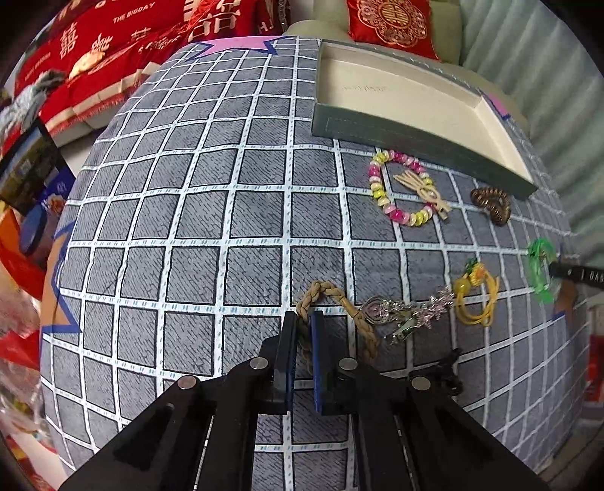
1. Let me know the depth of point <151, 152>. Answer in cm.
16.4 cm
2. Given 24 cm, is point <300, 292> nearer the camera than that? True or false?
true
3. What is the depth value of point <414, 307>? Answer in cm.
14.1 cm
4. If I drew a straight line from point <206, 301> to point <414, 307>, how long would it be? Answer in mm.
133 mm
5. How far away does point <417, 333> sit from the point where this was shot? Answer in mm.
135 mm
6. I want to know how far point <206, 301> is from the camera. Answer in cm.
13.0 cm
